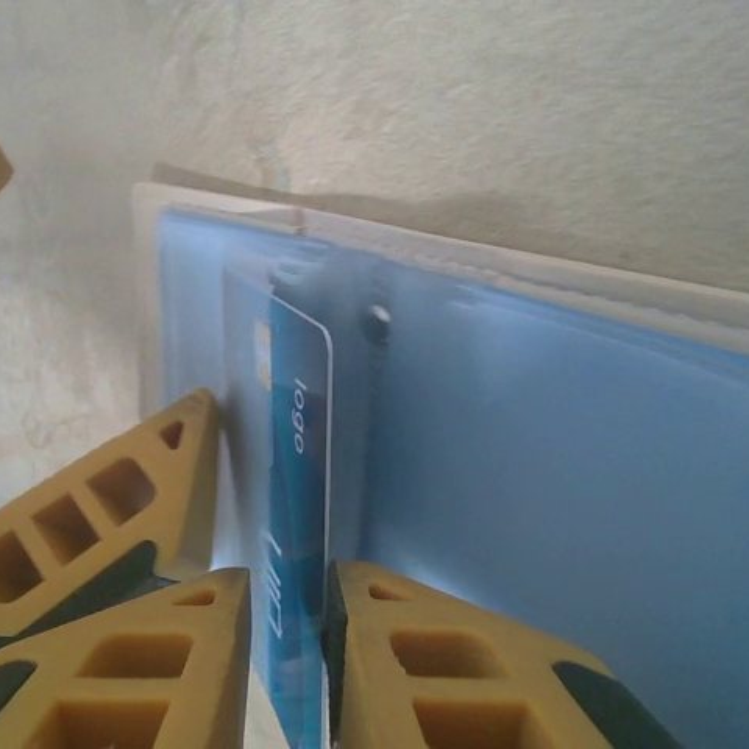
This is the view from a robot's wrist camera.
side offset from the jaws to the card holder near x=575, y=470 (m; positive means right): 0.036
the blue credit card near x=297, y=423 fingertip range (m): 0.027
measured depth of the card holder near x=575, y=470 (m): 0.078
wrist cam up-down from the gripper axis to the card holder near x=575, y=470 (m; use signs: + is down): -0.026
